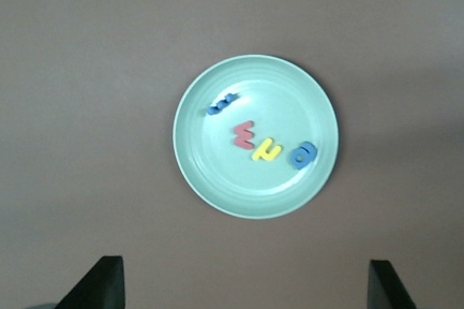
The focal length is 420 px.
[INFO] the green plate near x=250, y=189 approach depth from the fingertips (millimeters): 360
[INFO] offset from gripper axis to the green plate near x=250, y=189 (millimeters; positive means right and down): (-20, 52)
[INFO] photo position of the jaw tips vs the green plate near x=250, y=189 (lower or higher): lower
